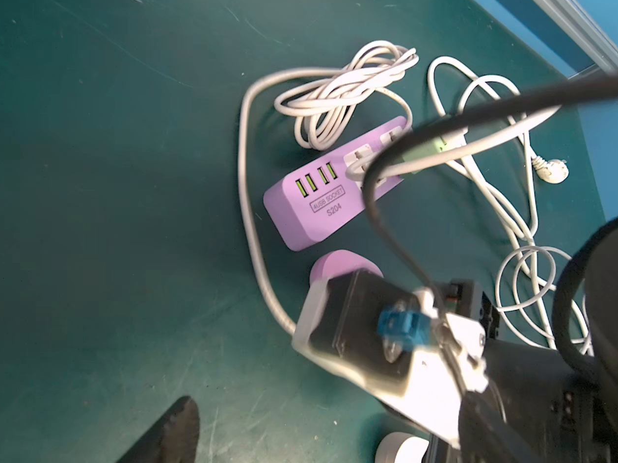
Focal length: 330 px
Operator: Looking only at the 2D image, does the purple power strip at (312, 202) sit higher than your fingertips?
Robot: Yes.
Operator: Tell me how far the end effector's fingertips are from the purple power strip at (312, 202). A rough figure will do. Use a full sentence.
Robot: The gap from the gripper tips to the purple power strip at (312, 202) is around 6 inches.
